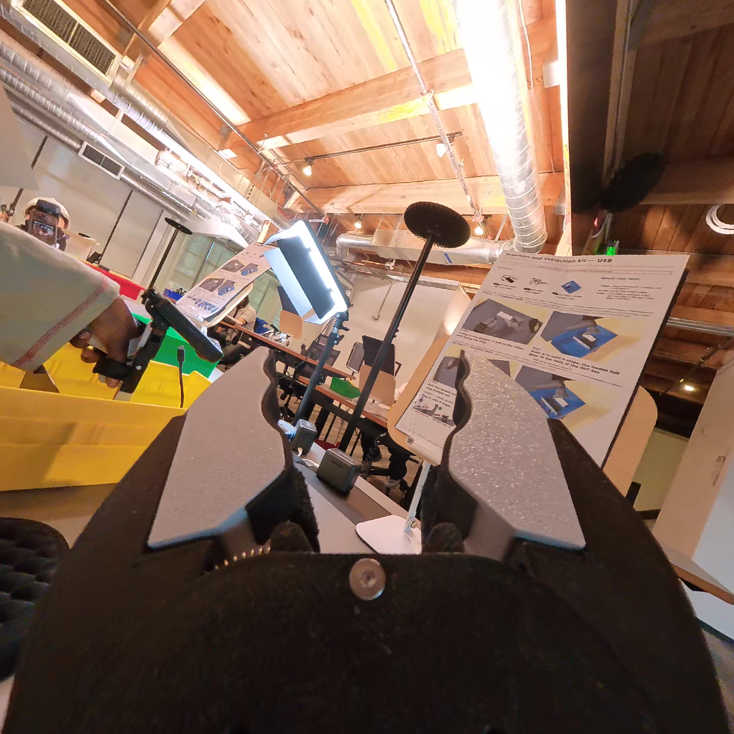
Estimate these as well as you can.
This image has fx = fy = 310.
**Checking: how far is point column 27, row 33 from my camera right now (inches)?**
112.3 in.

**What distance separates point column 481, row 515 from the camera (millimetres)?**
65 mm.

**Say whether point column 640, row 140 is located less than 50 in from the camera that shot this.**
Nope.

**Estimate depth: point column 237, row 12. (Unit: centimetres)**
272.6 cm.

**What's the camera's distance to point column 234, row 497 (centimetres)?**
6.6 cm.

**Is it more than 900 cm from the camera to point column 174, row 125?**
Nope.

